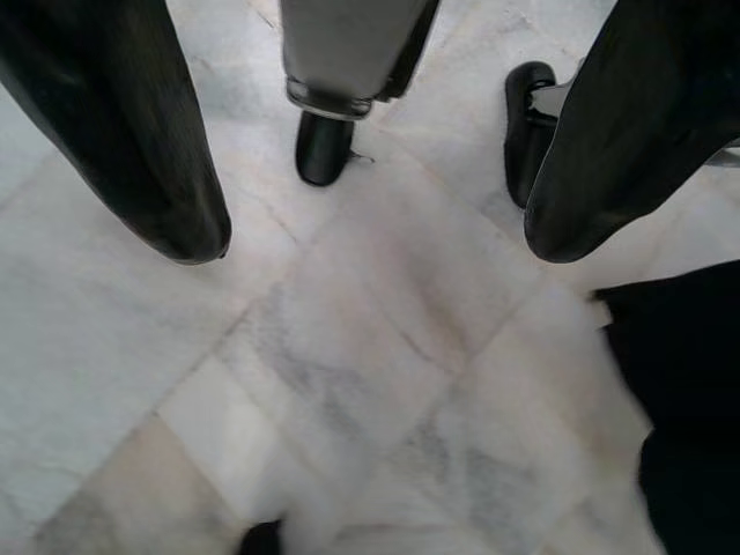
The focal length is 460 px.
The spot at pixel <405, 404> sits 25.1 inches from the camera.
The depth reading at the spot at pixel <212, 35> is 23.3 inches.
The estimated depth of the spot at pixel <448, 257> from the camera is 24.8 inches.
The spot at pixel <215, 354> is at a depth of 24.3 inches.
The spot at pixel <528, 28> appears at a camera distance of 24.2 inches.
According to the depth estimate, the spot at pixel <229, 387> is 24.4 inches from the camera.
